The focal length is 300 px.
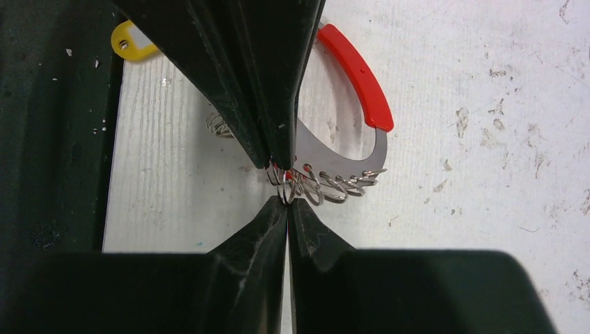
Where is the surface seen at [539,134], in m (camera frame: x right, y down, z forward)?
(0.192, -0.025, 0.233)

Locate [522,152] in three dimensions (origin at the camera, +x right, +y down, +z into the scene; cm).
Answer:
(17.6, -1.1, 22.9)

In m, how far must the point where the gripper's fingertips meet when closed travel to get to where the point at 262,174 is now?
0.042

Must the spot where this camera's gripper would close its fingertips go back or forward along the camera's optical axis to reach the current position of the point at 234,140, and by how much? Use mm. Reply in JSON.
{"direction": "forward", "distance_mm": 33}

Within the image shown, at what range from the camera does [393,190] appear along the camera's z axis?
204 millimetres

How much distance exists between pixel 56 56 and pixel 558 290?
0.377 m

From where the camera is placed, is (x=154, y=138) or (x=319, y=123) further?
(x=319, y=123)

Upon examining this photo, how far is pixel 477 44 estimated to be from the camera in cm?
22.3

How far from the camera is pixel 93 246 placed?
0.165m

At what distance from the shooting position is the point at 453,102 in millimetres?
217

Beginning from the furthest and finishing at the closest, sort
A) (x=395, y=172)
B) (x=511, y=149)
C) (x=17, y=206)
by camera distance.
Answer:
(x=511, y=149)
(x=395, y=172)
(x=17, y=206)

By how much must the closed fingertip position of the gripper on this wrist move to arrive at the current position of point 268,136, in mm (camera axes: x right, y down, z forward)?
(-4, -27, -56)

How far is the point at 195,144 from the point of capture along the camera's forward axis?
178 millimetres

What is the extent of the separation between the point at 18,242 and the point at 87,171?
49 millimetres

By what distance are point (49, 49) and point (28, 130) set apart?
4.6 cm

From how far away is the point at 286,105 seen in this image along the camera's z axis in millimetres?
81

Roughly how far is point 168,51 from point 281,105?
0.030 metres

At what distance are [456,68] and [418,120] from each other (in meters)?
0.051

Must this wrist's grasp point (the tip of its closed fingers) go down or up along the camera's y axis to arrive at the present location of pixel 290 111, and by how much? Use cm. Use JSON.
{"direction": "up", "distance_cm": 3.3}

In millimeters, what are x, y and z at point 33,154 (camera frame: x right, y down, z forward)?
(-139, -7, 160)

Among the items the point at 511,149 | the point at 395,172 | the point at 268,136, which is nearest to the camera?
the point at 268,136

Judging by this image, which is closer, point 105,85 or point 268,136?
point 268,136

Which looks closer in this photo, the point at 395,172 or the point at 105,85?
the point at 105,85

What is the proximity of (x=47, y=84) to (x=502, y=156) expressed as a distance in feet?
0.984

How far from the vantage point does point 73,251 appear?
16.3 centimetres

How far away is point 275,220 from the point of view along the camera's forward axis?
0.109 metres

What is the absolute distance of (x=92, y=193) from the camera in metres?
0.166
